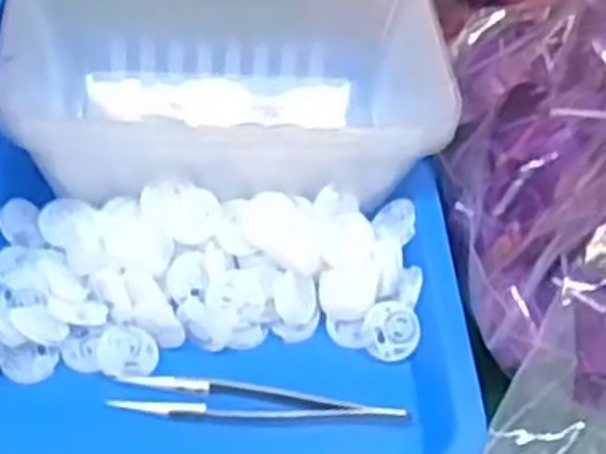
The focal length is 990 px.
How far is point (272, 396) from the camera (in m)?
0.42
